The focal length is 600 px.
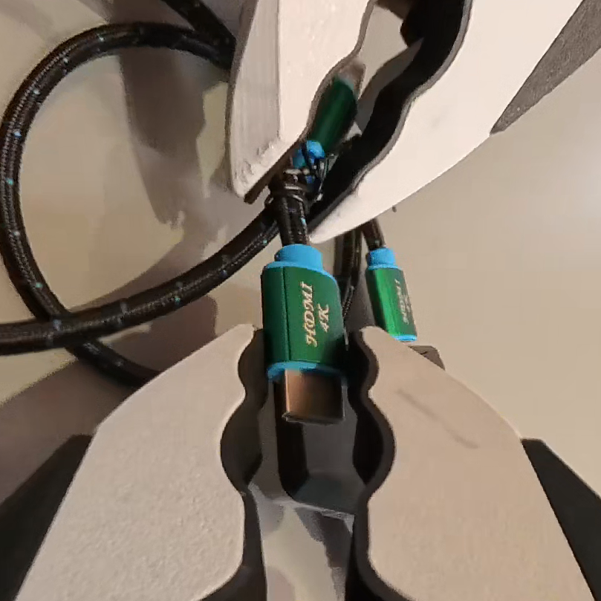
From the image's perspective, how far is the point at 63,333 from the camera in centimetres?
14.7

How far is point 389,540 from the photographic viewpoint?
7.3 cm

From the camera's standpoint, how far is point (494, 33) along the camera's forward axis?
15.3 cm

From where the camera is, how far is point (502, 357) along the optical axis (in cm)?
25.9

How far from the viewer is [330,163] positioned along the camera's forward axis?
0.543 feet

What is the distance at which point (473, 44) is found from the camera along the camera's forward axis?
15.3cm

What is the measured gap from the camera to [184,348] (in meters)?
0.18

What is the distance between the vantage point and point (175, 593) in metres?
0.07
